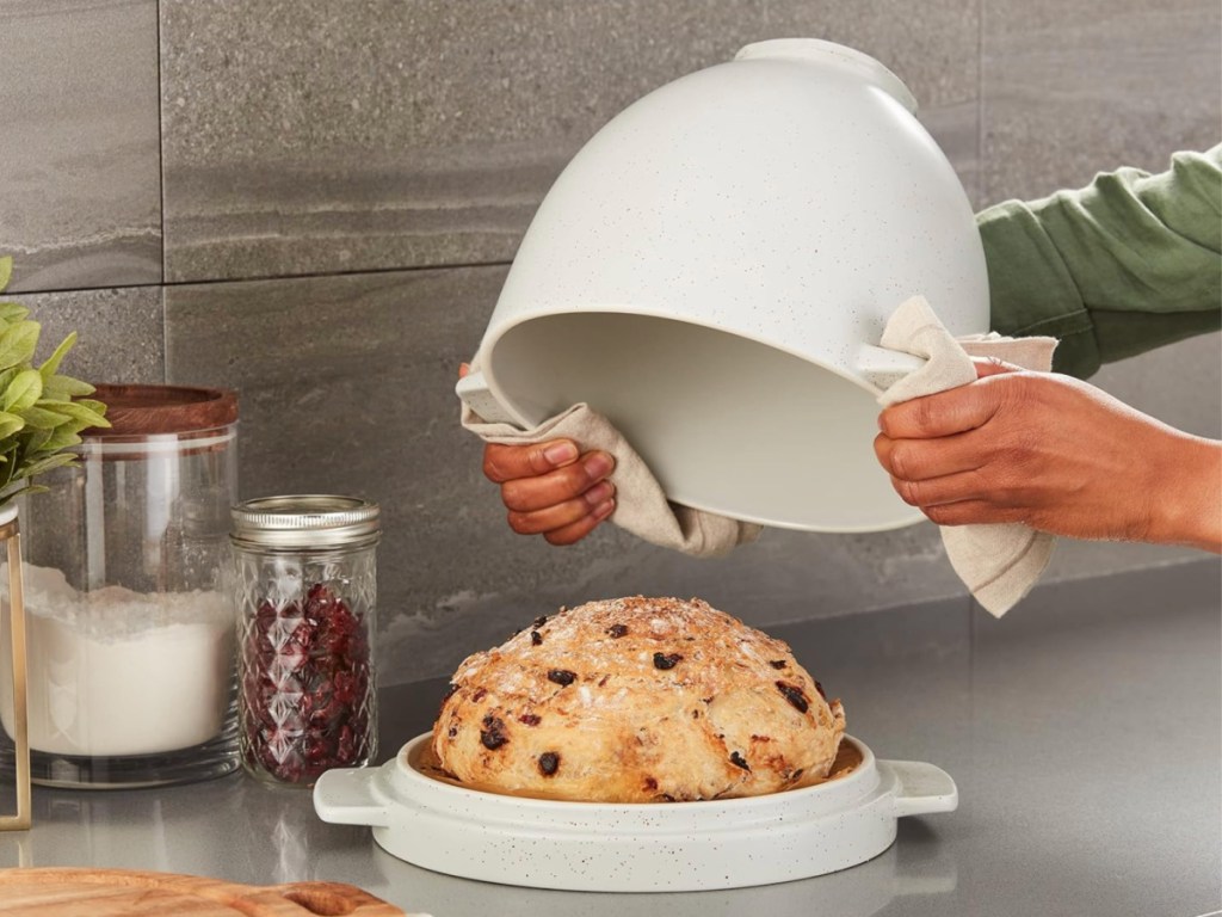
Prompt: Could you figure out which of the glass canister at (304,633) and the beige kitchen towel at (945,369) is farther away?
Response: glass canister

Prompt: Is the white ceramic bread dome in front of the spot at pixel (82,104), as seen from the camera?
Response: Yes

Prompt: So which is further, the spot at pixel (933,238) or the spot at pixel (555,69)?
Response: spot at pixel (555,69)

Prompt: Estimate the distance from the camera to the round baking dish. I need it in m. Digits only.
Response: 1.26

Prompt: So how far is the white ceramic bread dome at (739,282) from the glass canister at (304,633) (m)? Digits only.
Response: 0.35

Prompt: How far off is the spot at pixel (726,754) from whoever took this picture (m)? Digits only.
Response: 1.28

